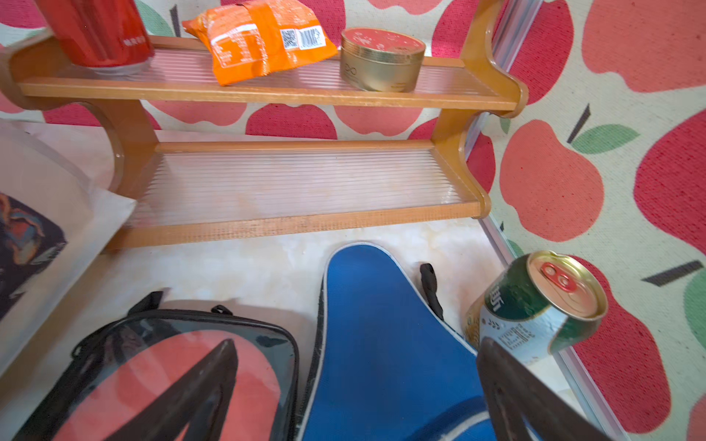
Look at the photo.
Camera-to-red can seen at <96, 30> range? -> ~8.2 inches.
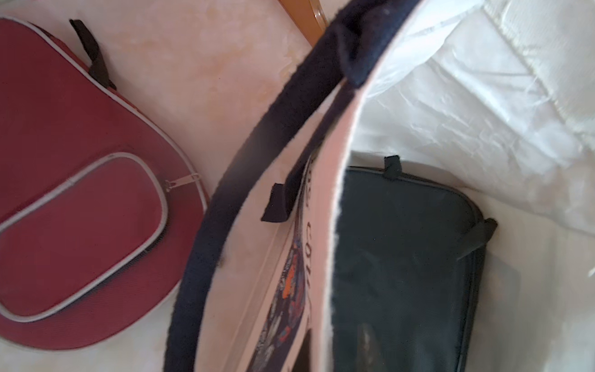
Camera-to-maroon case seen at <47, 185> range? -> ~11.1 inches.
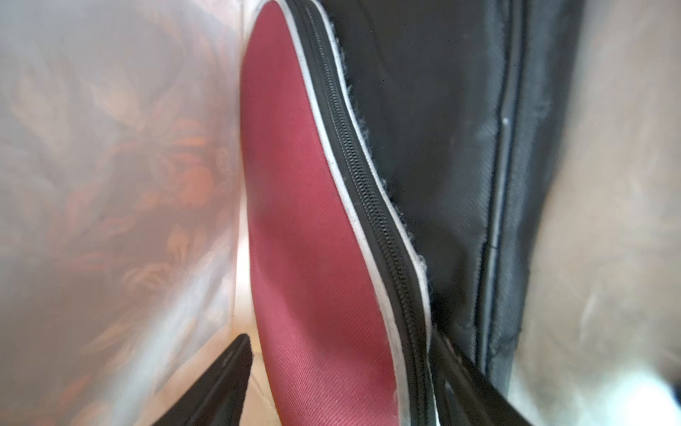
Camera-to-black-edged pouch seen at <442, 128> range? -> ~3.3 inches.
